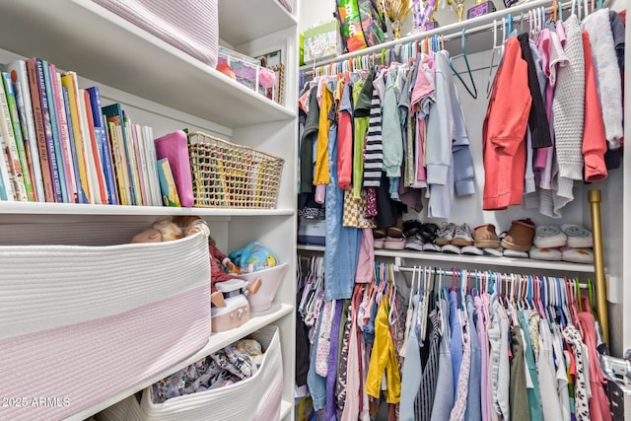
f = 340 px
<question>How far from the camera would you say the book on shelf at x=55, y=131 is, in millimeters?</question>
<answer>Its depth is about 655 mm.</answer>
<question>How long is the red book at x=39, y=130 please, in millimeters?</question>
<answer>I make the red book at x=39, y=130 about 267 mm.</answer>
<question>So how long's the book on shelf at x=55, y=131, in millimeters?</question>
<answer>around 276 mm</answer>
